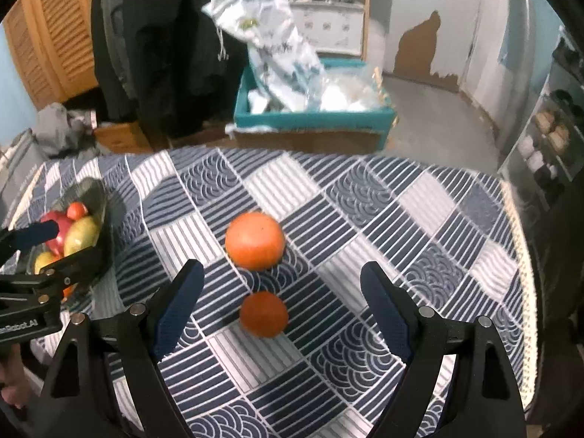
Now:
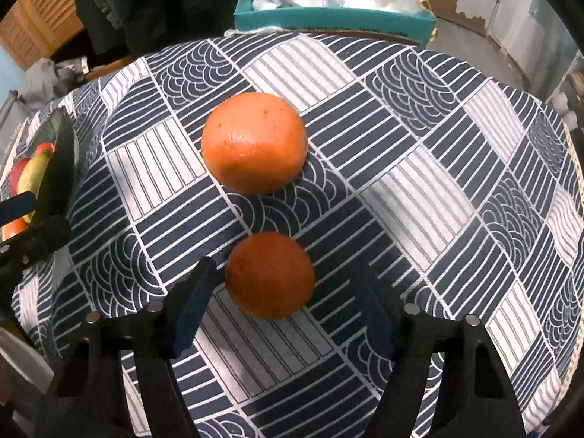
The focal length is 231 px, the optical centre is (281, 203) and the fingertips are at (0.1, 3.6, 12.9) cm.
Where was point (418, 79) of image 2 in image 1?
[364, 185]
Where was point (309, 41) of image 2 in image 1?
[289, 161]
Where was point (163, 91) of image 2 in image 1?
[187, 189]
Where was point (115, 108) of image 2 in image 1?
[149, 194]
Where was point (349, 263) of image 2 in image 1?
[310, 309]
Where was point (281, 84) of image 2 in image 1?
[269, 195]
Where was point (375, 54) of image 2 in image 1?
[335, 170]
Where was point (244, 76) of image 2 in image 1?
[245, 187]
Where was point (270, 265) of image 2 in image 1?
[263, 308]
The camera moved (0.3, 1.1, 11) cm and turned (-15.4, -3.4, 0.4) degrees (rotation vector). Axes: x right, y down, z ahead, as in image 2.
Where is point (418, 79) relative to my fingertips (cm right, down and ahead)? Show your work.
Match in image 1: (364, 185)
Lens distortion: too large to triangulate
Depth by eye ≈ 15.8 cm
Right of the camera ≈ 12.4 cm
Down from the camera ≈ -11.2 cm
From the fingertips = (right, down, depth) − fingertips = (12.4, -11.2, 15.8) − (0.1, 3.6, 12.9) = (12.3, -14.8, 2.9) cm
Would the fingertips close on that exact spot? no
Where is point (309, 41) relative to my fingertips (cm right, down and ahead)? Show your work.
Match in image 1: (289, 161)
Lens distortion: too large to triangulate
Depth by eye ≈ 17.2 cm
Right of the camera ≈ 2.6 cm
Down from the camera ≈ -14.9 cm
From the fingertips = (right, down, depth) − fingertips = (2.6, -14.9, 17.2) − (0.1, 3.6, 12.9) = (2.5, -18.5, 4.3) cm
Would the fingertips close on that exact spot? no
